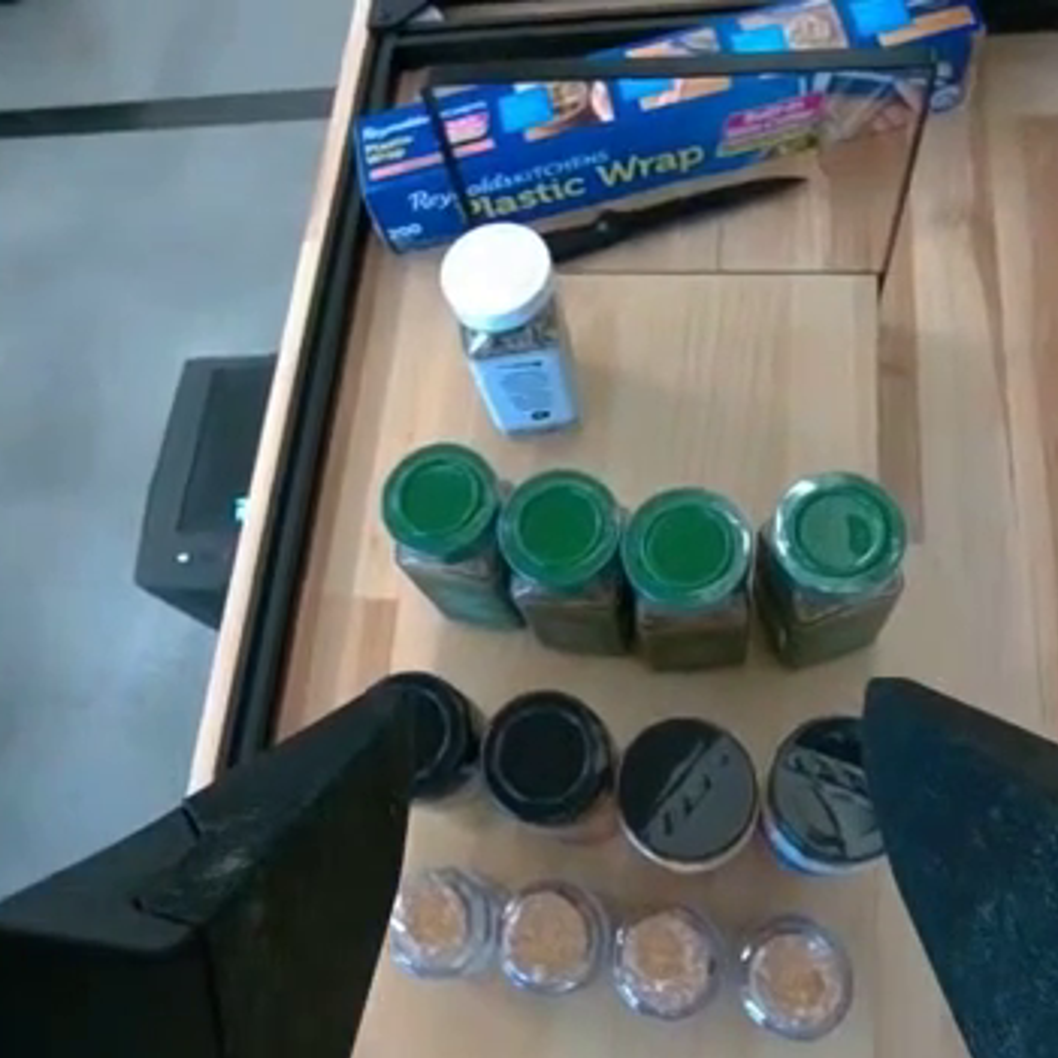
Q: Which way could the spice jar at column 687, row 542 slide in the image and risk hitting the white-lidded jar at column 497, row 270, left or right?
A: left
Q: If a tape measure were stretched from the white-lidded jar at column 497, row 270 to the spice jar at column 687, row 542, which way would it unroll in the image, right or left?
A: right
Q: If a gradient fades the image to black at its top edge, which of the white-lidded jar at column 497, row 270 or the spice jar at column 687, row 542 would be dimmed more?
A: the white-lidded jar
